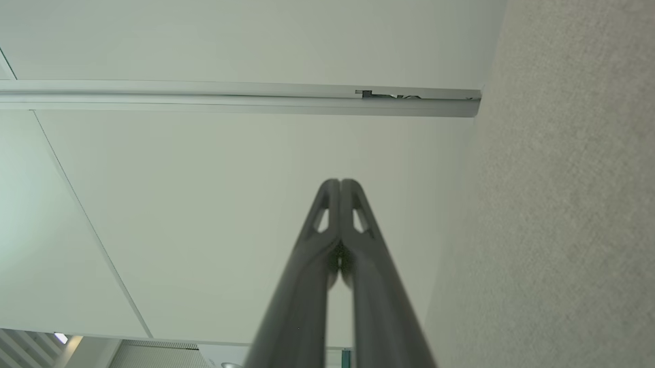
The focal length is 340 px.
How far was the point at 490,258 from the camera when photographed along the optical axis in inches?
12.74

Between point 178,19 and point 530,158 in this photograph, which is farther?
point 178,19

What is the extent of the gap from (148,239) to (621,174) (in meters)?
1.095

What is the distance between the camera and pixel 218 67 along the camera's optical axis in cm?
68.9

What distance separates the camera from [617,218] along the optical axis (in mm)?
165

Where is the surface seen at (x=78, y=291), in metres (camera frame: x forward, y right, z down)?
(1.122, -0.809, 0.351)

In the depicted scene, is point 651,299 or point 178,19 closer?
point 651,299

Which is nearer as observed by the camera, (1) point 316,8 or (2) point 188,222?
(1) point 316,8

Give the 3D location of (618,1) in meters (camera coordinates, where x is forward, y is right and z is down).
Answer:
(0.161, 0.155, -0.098)

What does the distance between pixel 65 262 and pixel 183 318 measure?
43.0 centimetres

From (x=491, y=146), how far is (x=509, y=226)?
0.093 metres

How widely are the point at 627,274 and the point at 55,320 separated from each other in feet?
5.246

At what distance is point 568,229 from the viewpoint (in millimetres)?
204

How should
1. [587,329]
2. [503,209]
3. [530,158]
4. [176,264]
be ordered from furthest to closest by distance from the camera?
[176,264]
[503,209]
[530,158]
[587,329]

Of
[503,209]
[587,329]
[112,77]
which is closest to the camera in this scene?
[587,329]

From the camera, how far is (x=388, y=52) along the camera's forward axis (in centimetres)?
64.7

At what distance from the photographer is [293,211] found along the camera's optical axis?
91.6 cm

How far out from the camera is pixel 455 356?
439mm

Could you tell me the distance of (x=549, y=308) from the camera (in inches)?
8.78

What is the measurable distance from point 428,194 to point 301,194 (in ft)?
1.085

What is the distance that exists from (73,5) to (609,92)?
2.718 feet

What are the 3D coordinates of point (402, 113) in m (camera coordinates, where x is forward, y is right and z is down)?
(0.723, 0.167, -0.156)

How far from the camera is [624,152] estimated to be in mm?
159
